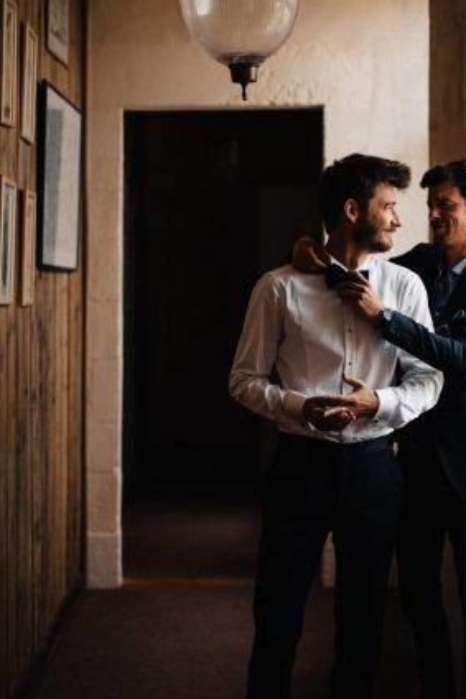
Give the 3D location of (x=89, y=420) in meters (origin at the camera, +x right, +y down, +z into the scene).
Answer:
(-0.63, 0.31, 4.69)

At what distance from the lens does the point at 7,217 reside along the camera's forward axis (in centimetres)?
304

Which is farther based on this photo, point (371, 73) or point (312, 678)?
point (371, 73)

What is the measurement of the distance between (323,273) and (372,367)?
0.25 m

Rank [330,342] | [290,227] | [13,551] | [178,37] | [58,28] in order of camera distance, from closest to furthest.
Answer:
[330,342] → [13,551] → [58,28] → [178,37] → [290,227]

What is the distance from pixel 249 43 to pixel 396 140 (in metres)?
2.27

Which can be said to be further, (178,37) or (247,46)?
(178,37)

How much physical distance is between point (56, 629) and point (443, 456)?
1.87 meters

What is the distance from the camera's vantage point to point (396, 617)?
4175 millimetres

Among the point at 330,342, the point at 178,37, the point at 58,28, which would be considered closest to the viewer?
the point at 330,342

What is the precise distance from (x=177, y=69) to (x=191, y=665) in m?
2.51

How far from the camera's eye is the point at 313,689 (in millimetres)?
3431

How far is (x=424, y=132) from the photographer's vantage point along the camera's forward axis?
4.60m

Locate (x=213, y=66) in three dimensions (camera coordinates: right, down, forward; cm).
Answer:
(-9, -124, 462)

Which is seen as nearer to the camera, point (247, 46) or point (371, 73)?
point (247, 46)

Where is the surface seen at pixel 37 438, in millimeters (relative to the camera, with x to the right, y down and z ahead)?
(-659, 299, 3582)

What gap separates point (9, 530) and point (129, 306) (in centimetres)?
316

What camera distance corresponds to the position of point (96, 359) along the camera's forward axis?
466 cm

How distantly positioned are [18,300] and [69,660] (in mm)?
1324

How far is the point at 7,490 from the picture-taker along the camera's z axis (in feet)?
10.2

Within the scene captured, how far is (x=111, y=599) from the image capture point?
449cm

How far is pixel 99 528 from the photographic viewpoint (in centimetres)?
467

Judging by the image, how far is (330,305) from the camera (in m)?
2.43
